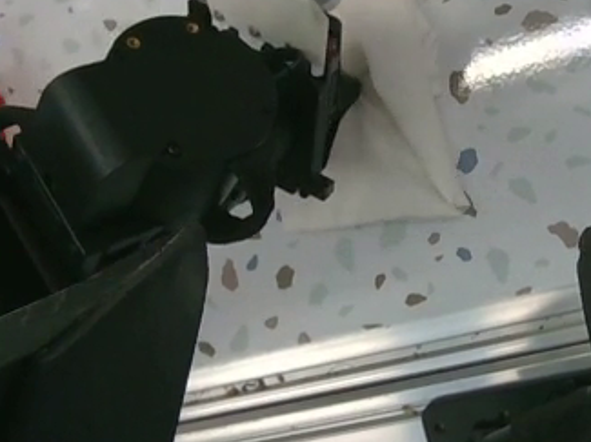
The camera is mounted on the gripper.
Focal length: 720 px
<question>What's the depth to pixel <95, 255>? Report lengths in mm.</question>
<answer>Roughly 250 mm from the viewpoint.</answer>
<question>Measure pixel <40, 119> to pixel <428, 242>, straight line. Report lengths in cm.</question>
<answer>Close to 26.5 cm.</answer>
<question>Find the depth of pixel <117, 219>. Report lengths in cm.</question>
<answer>Roughly 25.2 cm from the viewpoint.</answer>
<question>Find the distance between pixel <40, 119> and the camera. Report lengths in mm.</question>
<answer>Roughly 237 mm from the viewpoint.</answer>
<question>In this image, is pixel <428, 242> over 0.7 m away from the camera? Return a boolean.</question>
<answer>false</answer>
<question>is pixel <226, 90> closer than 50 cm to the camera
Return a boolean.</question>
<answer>true</answer>
